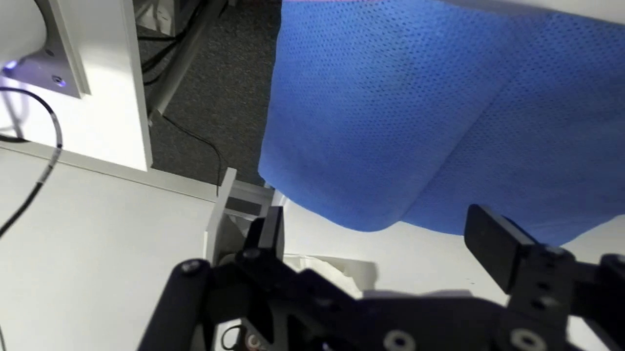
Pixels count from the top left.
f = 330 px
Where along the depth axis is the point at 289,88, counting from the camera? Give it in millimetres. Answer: 260 mm
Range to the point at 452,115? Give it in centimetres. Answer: 23.8 cm
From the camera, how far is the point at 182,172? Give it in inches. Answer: 79.1 in
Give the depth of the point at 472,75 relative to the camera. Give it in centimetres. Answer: 21.1 cm
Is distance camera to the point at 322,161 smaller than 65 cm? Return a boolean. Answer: true
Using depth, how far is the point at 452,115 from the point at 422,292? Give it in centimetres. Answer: 41.9 cm
